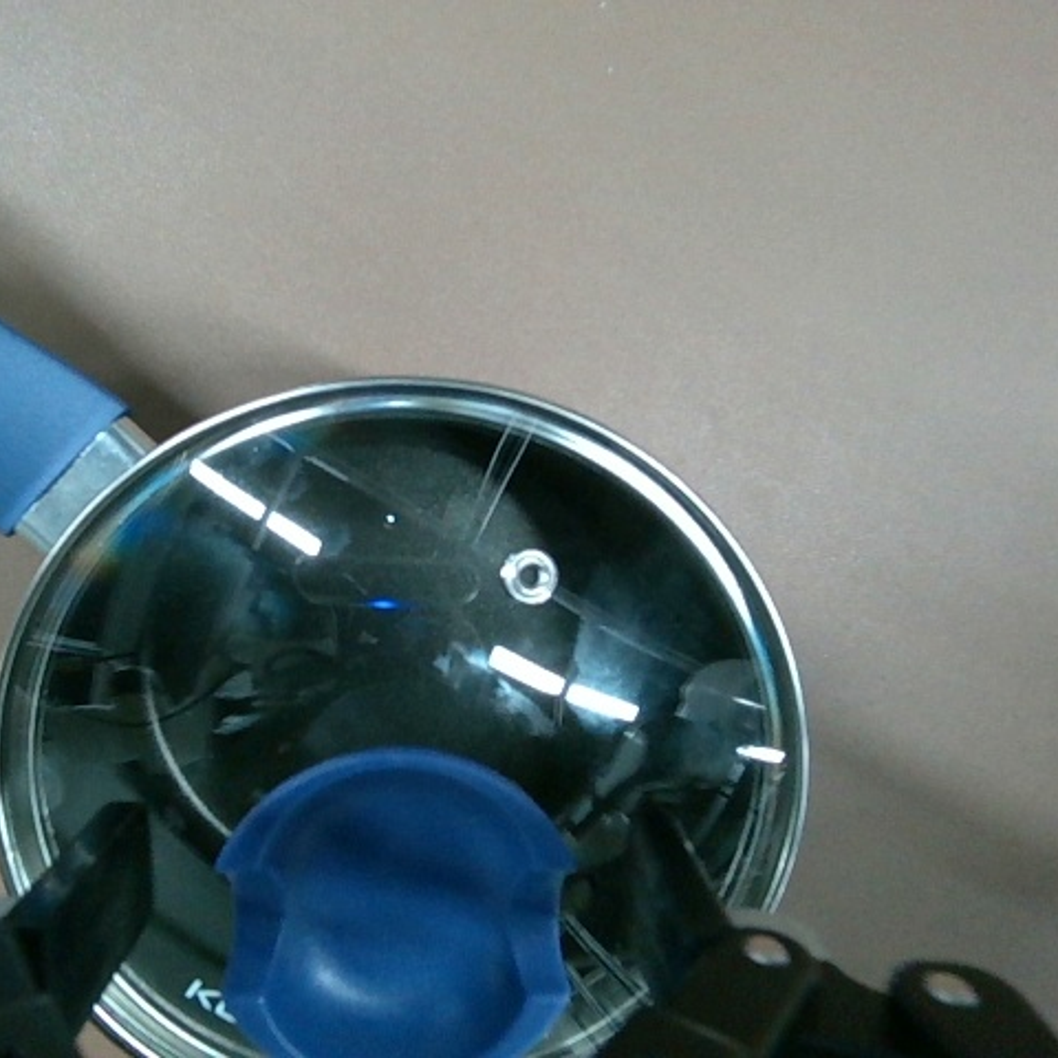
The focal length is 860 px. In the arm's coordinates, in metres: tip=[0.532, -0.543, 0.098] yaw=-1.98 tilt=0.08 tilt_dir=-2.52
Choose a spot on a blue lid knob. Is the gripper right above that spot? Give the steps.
Blue lid knob: pixel (393, 895)
Where the gripper would land: (389, 861)
Error right in the picture ≈ 0.000 m
Error up in the picture ≈ 0.009 m, ignoring height (the point only appears below the landing spot because of the viewpoint)
Picture right, in the arm's axes = (cos(yaw), sin(yaw)) = (cos(-1.98), sin(-1.98)) = (-0.398, -0.917)
Picture up, in the arm's axes = (-sin(yaw), cos(yaw)) = (0.917, -0.398)
Move = error right × picture right + error up × picture up = 0.000 × (-0.398, -0.917) + 0.009 × (0.917, -0.398) = (0.008, -0.004) m
New position = tip + move = (0.532, -0.543) + (0.008, -0.004) = (0.540, -0.547) m
Length of the move = √(0.008² + (-0.004)²) = 0.009 m
Lined up (within 0.02 m)? 0.009 < 0.02, so yes
